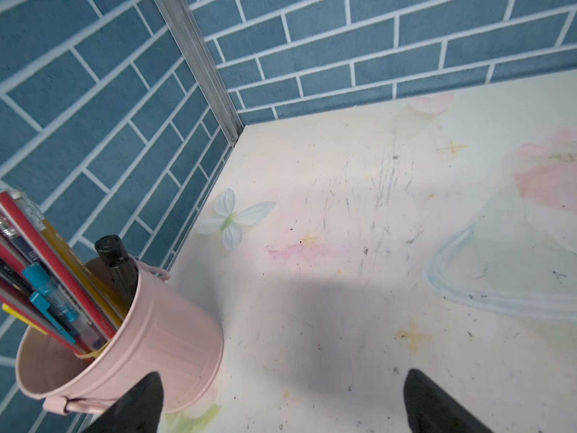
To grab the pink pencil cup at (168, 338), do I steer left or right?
left
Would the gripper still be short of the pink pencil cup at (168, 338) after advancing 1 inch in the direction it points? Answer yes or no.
yes
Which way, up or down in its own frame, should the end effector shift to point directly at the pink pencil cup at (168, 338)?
down
